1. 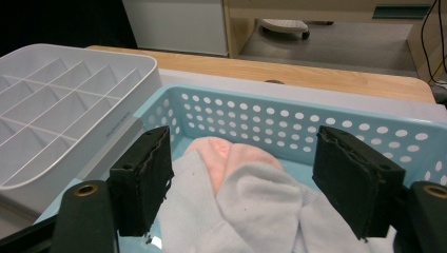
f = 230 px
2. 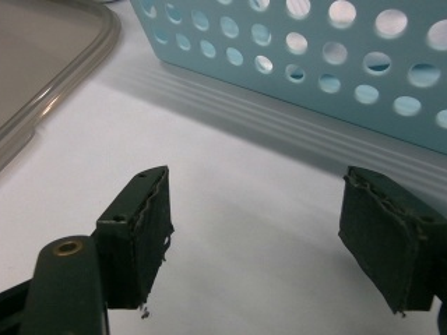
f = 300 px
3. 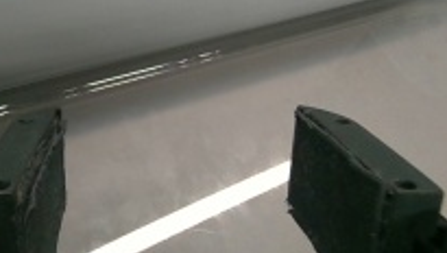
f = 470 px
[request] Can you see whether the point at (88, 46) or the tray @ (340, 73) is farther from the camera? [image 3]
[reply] the tray @ (340, 73)
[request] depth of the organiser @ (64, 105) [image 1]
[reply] 13.1 inches
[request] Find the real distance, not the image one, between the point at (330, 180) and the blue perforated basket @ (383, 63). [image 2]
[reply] 1.9 inches
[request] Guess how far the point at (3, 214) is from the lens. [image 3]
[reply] 2.5 inches
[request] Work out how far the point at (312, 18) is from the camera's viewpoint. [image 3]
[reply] 8.5 inches
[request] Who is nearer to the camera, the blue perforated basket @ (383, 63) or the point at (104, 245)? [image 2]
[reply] the point at (104, 245)
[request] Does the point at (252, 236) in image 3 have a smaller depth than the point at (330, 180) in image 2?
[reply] no
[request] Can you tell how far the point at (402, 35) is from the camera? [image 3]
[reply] 9.3 inches
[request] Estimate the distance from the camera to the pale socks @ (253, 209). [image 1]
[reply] 8.4 inches
